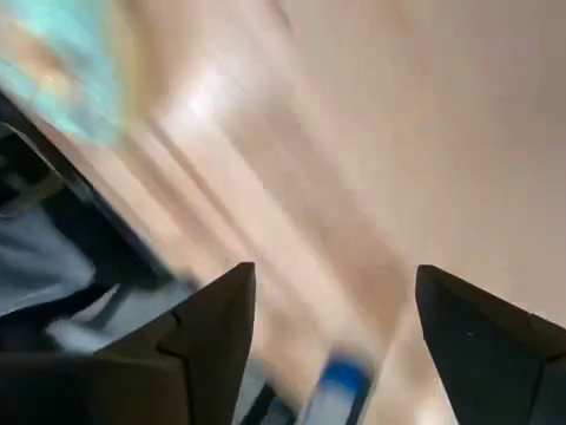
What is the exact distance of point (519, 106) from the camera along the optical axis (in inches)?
3.93

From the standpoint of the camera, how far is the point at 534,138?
0.103 m

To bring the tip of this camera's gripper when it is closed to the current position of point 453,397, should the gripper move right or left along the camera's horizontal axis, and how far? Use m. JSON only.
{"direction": "right", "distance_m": 0.022}

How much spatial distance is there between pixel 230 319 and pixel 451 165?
0.086 metres

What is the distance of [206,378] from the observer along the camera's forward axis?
0.225 ft

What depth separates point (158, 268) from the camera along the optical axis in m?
0.290

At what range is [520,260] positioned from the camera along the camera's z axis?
129 mm

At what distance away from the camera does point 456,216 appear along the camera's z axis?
0.132 m

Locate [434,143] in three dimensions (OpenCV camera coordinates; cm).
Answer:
(4.8, -2.2, 11.9)

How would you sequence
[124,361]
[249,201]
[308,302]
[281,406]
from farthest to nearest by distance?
[281,406]
[308,302]
[249,201]
[124,361]

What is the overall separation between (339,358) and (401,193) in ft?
0.479

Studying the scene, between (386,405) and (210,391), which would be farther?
(386,405)

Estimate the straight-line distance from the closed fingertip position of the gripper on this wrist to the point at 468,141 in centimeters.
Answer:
5.7

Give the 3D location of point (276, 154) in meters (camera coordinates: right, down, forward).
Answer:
(-0.002, -0.024, 0.158)

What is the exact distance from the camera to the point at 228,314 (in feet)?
0.256

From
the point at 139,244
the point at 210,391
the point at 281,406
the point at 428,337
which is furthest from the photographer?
the point at 281,406

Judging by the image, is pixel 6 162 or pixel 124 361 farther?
pixel 6 162

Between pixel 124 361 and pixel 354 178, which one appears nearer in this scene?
pixel 124 361

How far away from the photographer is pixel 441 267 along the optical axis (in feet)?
0.493

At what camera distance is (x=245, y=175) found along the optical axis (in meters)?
0.177

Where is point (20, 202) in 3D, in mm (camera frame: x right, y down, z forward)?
(-153, -6, 230)

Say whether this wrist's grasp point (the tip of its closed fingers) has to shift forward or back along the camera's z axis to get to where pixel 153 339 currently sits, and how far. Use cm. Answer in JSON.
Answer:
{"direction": "back", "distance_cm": 4.4}

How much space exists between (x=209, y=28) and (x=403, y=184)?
8.9cm

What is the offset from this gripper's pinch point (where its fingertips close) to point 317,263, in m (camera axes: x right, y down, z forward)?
(0.002, 0.006, 0.082)

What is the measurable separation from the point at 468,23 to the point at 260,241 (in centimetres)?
14.0

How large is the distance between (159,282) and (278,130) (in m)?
0.193

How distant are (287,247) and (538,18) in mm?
138
